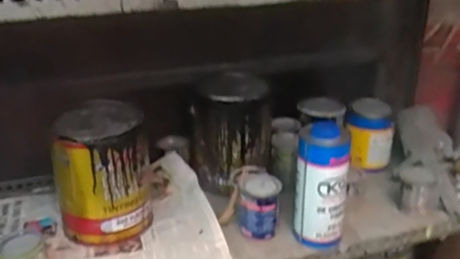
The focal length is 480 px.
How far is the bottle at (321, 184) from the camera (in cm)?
81.9
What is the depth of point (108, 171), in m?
0.78
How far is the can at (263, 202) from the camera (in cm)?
86.1
